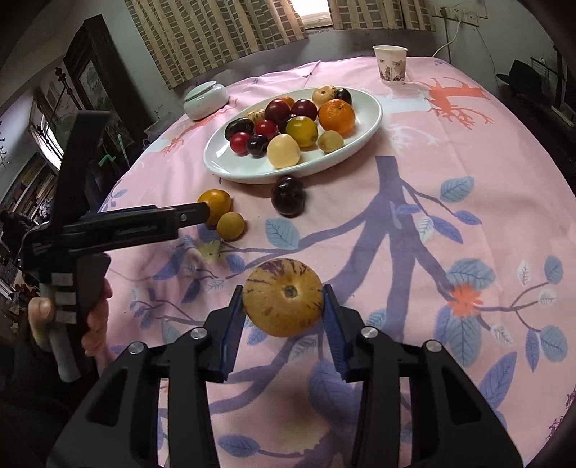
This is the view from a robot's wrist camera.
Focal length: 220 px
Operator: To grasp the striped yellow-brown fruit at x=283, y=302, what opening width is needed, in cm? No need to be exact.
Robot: I'd put it at 4 centimetres.
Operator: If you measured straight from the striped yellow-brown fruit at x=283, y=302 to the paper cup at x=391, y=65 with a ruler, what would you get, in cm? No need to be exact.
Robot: ~46 centimetres
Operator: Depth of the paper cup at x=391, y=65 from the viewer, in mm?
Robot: The depth is 299 millimetres.
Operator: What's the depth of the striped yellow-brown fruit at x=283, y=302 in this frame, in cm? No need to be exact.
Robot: 10 centimetres or so.
